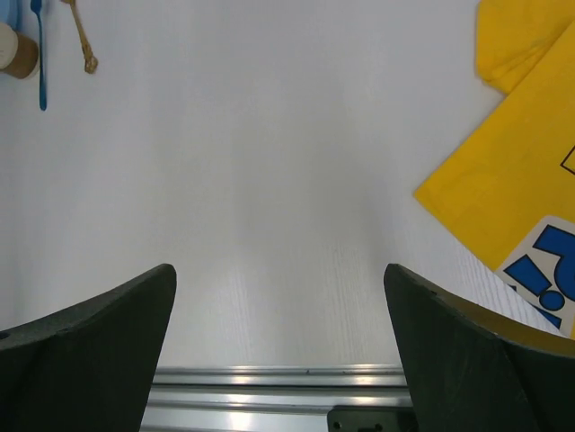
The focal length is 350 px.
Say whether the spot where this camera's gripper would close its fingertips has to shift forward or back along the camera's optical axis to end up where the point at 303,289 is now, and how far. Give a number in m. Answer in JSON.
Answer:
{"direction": "forward", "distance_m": 0.222}

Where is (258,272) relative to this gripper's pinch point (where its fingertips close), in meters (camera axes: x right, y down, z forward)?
(-0.028, 0.039, 0.242)

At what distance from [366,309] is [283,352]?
0.333 ft

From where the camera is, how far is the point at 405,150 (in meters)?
0.345

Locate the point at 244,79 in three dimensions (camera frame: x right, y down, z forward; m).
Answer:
(-0.051, -0.166, 0.418)

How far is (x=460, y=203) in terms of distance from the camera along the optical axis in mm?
323

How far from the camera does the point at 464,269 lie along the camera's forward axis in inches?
12.53

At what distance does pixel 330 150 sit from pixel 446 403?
0.305 m

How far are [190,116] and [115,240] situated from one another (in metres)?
0.194

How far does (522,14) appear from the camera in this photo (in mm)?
317

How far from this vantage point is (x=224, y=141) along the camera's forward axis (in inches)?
16.54

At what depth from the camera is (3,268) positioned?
0.550m

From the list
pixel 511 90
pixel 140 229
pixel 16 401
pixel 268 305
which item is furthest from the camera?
pixel 140 229

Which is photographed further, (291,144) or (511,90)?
(291,144)

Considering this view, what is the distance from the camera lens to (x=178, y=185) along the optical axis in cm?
43.9

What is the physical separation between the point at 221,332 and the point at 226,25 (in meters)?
0.371

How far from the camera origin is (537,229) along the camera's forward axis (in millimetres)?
300

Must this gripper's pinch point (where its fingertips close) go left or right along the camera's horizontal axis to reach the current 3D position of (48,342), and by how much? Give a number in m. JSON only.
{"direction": "left", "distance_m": 0.044}

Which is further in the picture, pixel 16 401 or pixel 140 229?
pixel 140 229

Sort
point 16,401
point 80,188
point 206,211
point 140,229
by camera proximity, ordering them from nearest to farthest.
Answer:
point 16,401
point 206,211
point 140,229
point 80,188

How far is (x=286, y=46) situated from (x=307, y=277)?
0.262 m

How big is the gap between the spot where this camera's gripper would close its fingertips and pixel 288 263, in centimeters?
23.2

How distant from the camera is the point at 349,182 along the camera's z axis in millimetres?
363

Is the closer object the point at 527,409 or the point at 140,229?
the point at 527,409

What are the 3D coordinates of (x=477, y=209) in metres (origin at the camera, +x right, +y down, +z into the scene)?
(0.173, -0.009, 0.318)

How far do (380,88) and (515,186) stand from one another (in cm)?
15.8

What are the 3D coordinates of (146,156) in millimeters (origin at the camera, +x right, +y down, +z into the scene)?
(-185, -83, 461)
